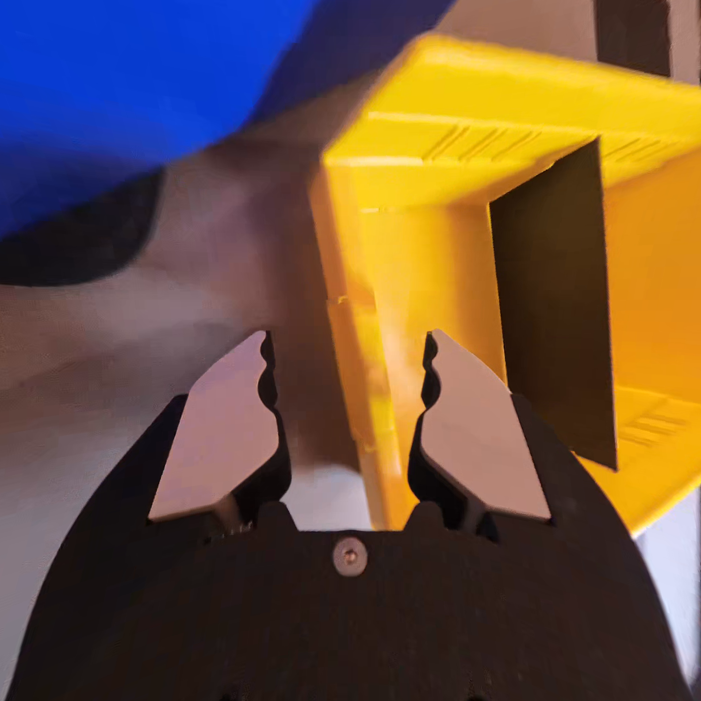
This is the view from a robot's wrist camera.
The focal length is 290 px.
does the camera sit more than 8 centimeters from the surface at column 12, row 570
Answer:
Yes.
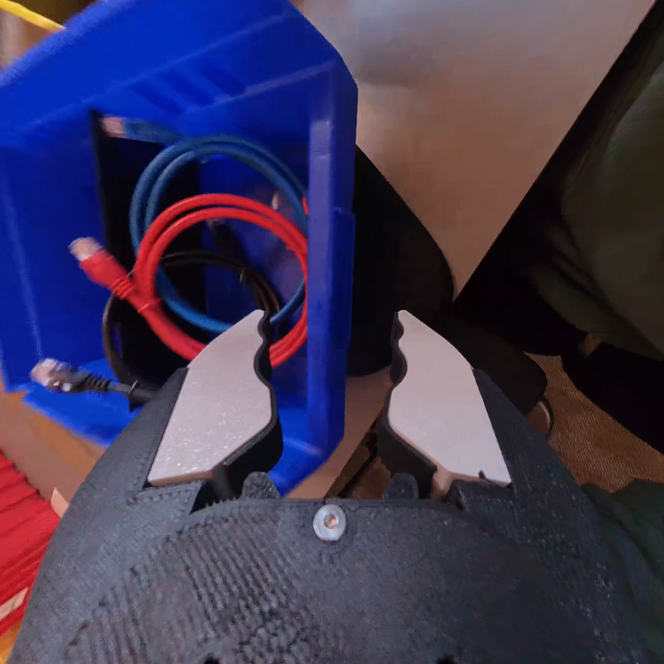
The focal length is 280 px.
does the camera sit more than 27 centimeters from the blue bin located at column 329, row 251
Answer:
No.
